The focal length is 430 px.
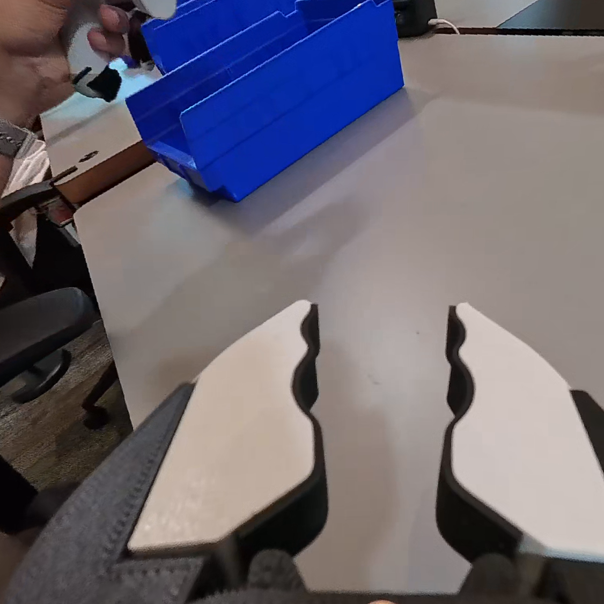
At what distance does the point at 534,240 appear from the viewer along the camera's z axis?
26.9 centimetres

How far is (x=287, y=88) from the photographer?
476 mm

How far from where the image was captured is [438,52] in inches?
23.30

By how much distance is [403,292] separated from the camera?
0.291 meters

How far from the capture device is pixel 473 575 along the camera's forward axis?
53 mm

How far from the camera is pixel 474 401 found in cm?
8.4

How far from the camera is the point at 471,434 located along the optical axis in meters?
0.076

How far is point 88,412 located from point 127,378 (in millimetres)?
1324

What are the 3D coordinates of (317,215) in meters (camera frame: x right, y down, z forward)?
(0.019, -0.079, 0.415)

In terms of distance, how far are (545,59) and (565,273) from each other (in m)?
0.340

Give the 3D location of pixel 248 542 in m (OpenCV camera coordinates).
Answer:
(-0.007, 0.036, 0.065)

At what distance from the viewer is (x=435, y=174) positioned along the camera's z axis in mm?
380

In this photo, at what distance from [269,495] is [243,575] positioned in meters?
0.012

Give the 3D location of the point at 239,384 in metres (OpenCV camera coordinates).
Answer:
(-0.012, 0.018, 0.097)

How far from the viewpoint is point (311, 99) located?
494 mm
